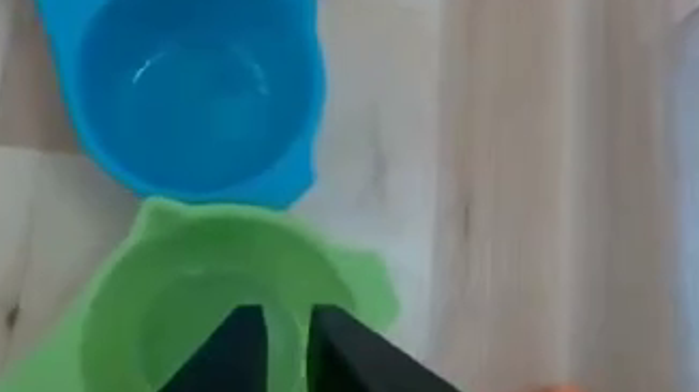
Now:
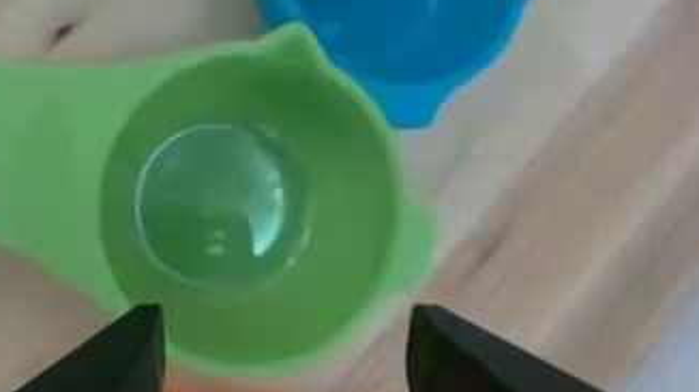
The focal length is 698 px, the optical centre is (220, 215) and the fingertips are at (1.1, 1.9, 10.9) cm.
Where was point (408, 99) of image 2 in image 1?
[283, 173]
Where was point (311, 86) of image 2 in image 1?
[194, 228]
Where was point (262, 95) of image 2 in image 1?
[172, 254]
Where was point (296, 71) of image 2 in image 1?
[175, 227]
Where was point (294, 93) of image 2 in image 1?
[190, 238]
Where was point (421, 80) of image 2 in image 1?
[284, 149]
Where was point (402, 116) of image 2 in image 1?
[286, 193]
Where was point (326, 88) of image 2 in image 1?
[204, 224]
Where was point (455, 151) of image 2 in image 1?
[372, 159]
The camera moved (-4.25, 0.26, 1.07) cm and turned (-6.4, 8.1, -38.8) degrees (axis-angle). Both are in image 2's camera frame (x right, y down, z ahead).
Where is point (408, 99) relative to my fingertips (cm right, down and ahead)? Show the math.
Match in image 1: (283, 173)
Lens distortion: small
With the camera's turn undone = (283, 173) rotated by (6.4, -8.1, 38.8) degrees = (230, 117)
Disparity in x = 230 − 408 = -178 px
Pixels from centre = 230 − 220 = 10 px
Depth = (focal length × move right − pixels from centre × move ahead) ÷ disparity = (698 × (-4.25) − 10 × 1.07) ÷ (-178) = (-2966.5 − 10.7) ÷ (-178) = -2977.2 ÷ (-178) = 16.7 cm
Right of the camera = (x − centre x) × depth ÷ focal length = (408 − 220) × 16.7 ÷ 698 = 4.5 cm
Down from the camera = (y − centre y) × depth ÷ focal length = (99 − 215) × 16.7 ÷ 698 = -2.8 cm
From the fingertips = (right, down, depth) − fingertips = (4.5, -2.8, 16.7) − (1.1, 1.9, 10.9) = (3.4, -4.7, 5.8) cm
Between the fingers? no
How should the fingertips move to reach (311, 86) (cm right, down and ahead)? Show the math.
Match in image 1: (194, 228)
Lens distortion: small
With the camera's turn undone = (194, 228) rotated by (6.4, -8.1, 38.8) degrees = (124, 103)
Disparity in x = 124 − 311 = -187 px
Pixels from centre = 124 − 220 = -96 px
Depth = (focal length × move right − pixels from centre × move ahead) ÷ disparity = (698 × (-4.25) − (-96) × 1.07) ÷ (-187) = (-2966.5 − (-102.72)) ÷ (-187) = -2863.78 ÷ (-187) = 15.3 cm
Right of the camera = (x − centre x) × depth ÷ focal length = (311 − 220) × 15.3 ÷ 698 = 2.0 cm
Down from the camera = (y − centre y) × depth ÷ focal length = (86 − 215) × 15.3 ÷ 698 = -2.8 cm
From the fingertips = (right, down, depth) − fingertips = (2.0, -2.8, 15.3) − (1.1, 1.9, 10.9) = (0.9, -4.7, 4.4) cm
Between the fingers? no
